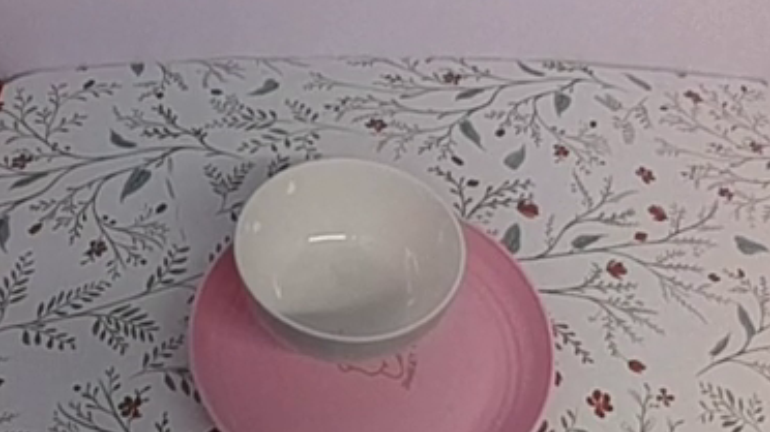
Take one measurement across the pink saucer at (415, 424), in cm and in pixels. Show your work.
Physical size ≈ 19.2 cm
Edges: (199, 387), (552, 353)
Size in the image = √((552 - 199)² + (387 - 353)²) = 355 px
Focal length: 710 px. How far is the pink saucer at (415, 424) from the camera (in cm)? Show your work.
Depth = focal length × physical size / size in the image = 710 × 19.2 / 355 = 38.4 cm
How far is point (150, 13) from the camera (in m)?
0.513
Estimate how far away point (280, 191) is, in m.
0.379
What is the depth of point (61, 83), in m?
0.529
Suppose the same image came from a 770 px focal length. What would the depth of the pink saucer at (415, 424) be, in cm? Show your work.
Depth = focal length × physical size / size in the image = 770 × 19.2 / 355 = 41.6 cm
